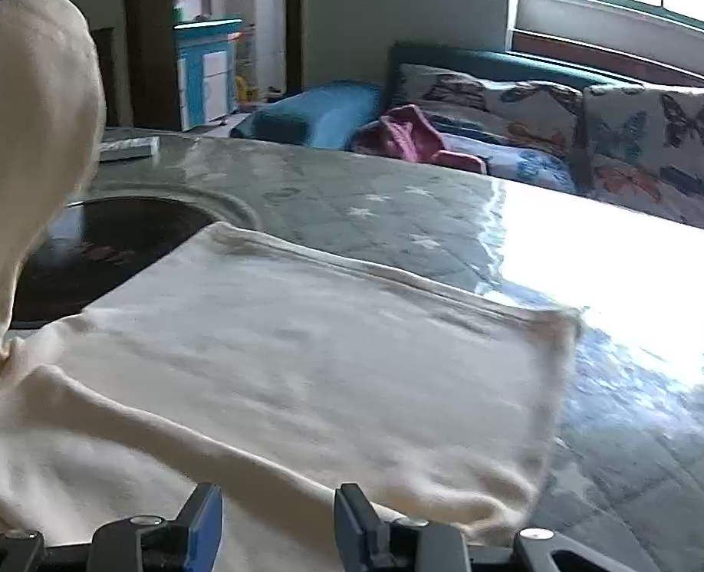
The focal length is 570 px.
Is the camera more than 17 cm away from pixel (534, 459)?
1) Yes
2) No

1)

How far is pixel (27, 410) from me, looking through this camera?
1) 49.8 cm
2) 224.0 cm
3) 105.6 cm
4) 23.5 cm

4)

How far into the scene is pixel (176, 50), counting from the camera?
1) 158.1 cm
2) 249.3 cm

2)

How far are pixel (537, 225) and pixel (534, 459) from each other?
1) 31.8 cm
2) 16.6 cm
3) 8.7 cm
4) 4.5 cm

1)

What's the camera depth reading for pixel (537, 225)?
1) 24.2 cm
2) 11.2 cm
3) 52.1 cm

3)

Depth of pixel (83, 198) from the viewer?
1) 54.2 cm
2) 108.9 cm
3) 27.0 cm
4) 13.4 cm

1)

